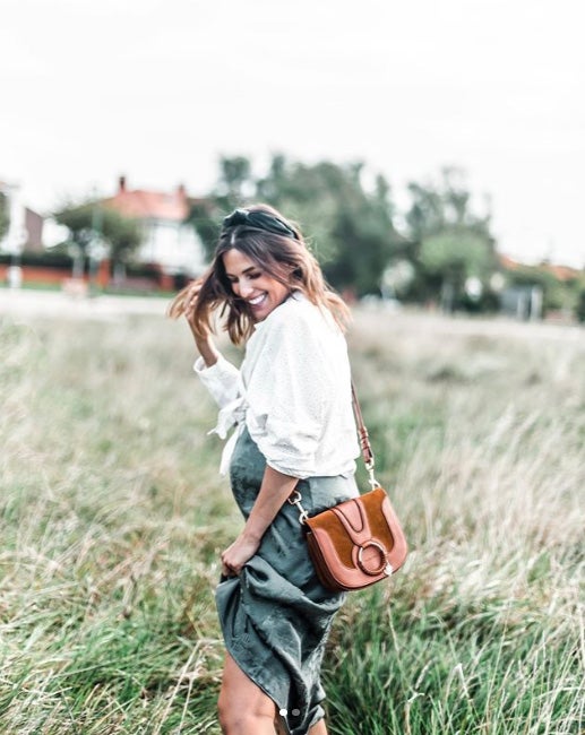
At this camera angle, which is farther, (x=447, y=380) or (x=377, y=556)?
(x=447, y=380)

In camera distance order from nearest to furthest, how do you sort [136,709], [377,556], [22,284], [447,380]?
[377,556] < [136,709] < [447,380] < [22,284]

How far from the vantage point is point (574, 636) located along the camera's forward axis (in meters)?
2.74

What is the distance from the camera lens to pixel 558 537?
3570 mm

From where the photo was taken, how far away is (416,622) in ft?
10.3

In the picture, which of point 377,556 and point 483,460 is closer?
point 377,556

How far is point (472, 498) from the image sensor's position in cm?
409

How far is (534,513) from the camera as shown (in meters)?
3.70

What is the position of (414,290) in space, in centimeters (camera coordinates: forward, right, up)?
(4291, 634, 402)

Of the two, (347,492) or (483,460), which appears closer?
(347,492)

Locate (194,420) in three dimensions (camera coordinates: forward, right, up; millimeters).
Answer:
(6684, -796, -425)

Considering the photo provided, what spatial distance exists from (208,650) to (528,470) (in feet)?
6.34

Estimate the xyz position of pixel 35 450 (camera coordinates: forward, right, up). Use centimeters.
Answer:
(445, -138, -45)

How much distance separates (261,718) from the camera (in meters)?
2.04

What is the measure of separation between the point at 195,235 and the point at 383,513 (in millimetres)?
51443

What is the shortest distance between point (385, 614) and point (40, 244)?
39.1 metres

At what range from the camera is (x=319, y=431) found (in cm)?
202

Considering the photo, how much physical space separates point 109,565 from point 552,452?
2.51 meters

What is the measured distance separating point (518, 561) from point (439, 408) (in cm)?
398

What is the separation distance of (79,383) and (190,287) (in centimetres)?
525

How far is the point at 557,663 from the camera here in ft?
8.93

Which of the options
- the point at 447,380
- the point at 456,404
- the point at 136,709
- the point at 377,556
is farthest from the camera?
the point at 447,380

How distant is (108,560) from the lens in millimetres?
3430
